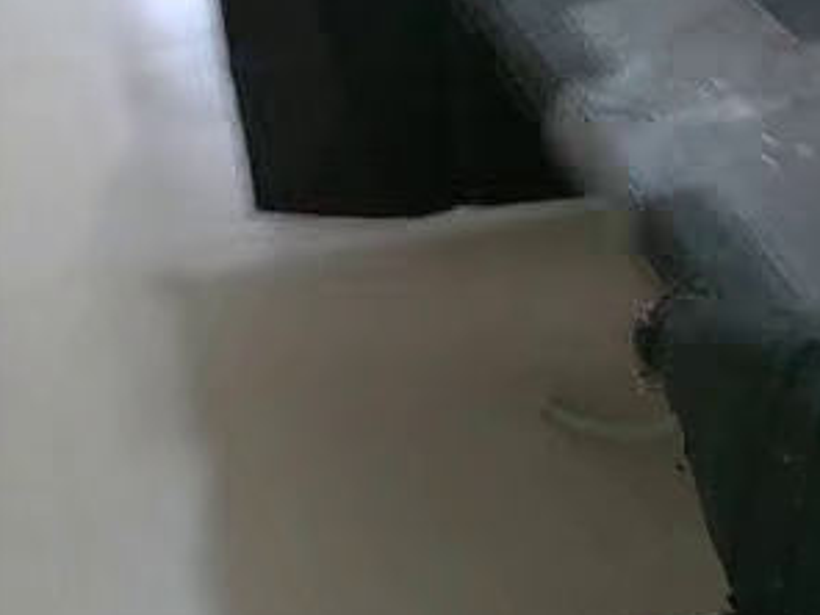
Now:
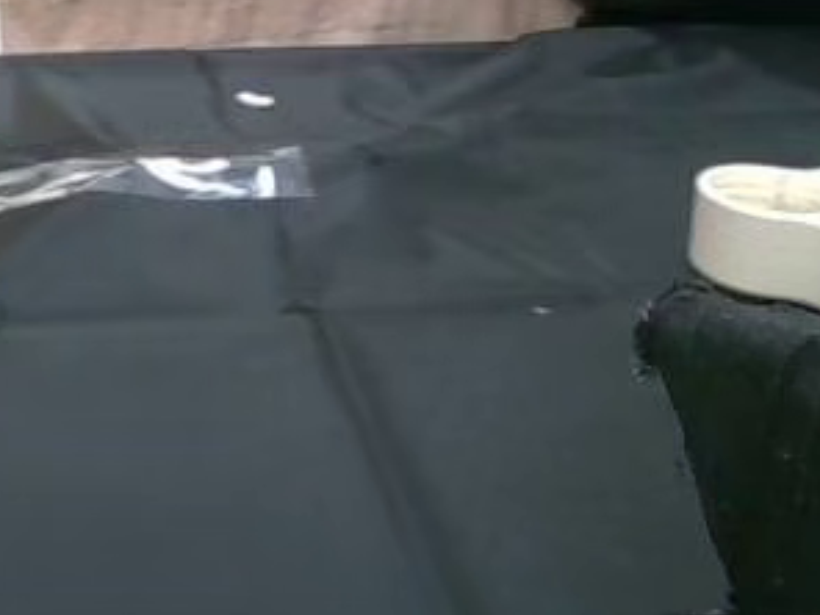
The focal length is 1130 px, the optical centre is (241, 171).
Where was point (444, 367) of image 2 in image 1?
out of view
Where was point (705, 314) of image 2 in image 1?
on the gripper
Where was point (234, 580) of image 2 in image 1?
out of view
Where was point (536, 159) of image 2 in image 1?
out of view
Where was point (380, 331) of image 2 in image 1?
out of view
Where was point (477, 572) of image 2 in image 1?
out of view
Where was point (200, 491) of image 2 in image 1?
out of view
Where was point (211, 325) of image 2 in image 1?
out of view
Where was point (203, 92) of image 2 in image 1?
out of view
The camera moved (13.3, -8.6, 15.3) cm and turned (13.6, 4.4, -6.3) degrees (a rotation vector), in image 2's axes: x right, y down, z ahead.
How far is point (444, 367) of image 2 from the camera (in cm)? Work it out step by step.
In image 1: out of view, so can't triangulate
Estimated depth ≈ 35.0 cm
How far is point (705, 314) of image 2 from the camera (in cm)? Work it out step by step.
In image 1: it moves with the camera, so can't triangulate
Estimated depth ≈ 9.9 cm
